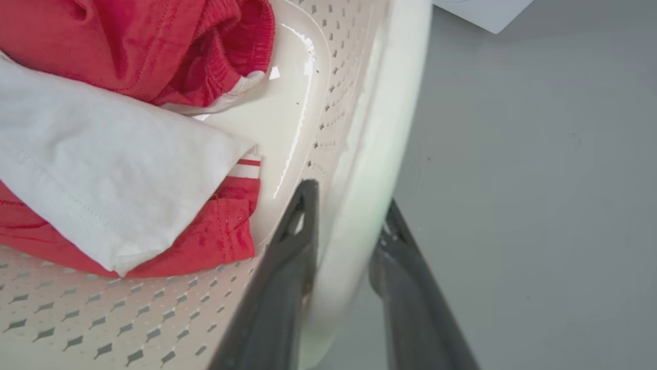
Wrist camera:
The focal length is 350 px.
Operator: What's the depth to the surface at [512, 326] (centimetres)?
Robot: 42.1 cm
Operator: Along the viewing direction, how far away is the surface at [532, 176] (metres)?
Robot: 0.446 m
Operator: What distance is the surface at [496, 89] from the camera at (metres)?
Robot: 0.457 m
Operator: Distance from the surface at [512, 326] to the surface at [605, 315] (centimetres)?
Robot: 12.6 cm
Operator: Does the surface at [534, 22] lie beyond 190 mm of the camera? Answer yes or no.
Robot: Yes
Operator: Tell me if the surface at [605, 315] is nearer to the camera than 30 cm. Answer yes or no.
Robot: No
